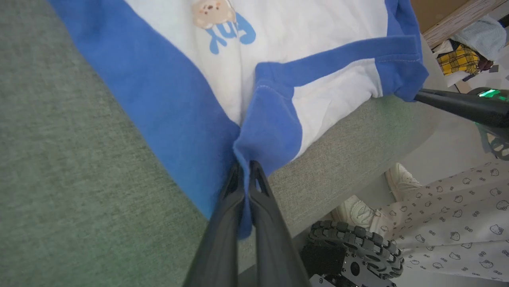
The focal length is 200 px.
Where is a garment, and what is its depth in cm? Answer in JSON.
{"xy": [460, 60], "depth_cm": 87.1}
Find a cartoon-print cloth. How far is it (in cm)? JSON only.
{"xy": [211, 66], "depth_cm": 12.9}
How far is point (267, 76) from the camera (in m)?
0.147
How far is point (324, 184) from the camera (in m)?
0.170
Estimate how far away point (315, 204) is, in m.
0.165
